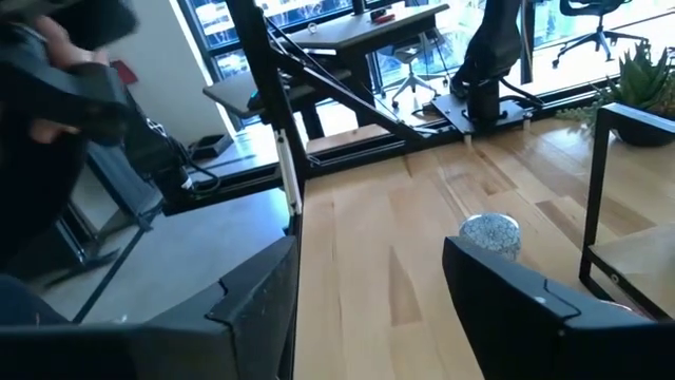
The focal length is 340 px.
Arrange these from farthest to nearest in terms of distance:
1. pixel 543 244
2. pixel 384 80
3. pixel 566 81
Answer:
pixel 384 80 → pixel 566 81 → pixel 543 244

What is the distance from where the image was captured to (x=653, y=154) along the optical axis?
0.462m

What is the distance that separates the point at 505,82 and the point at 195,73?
3.247 metres

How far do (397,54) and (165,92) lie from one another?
228.8 centimetres

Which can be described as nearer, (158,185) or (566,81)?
(158,185)

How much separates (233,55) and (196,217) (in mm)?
1881

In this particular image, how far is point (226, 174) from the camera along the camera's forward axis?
0.683 meters

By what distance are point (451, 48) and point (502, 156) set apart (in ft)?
10.828

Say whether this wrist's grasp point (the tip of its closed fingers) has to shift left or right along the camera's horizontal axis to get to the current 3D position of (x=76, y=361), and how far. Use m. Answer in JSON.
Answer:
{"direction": "left", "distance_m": 0.038}

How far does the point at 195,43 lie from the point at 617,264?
368.2cm

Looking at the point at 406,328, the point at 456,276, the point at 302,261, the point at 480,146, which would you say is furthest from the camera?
the point at 480,146

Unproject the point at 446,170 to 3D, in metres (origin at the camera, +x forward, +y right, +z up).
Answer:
(0.559, 0.169, 0.030)

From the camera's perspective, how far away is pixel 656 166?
0.442 m

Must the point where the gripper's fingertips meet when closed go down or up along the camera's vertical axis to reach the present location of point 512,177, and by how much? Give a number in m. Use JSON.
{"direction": "up", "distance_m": 0.035}

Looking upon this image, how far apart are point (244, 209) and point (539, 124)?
6.379 ft

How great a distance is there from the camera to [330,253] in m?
0.457

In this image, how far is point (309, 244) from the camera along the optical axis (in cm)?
48.6

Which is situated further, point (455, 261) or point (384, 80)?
point (384, 80)

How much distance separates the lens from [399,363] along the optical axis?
1.010ft

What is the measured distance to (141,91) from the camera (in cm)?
320.6

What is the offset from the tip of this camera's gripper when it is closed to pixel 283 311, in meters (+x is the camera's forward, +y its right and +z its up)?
(-0.022, -0.026, -0.013)

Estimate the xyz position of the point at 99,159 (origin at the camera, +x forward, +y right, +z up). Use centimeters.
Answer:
(231.0, -167.6, 19.7)

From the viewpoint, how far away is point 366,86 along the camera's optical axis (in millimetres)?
1091

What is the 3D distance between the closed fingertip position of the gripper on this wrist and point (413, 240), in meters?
0.343

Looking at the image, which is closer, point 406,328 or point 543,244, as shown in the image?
point 406,328

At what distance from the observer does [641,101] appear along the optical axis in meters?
0.447

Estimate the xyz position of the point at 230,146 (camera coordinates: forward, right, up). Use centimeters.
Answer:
(337.0, -112.5, 42.2)
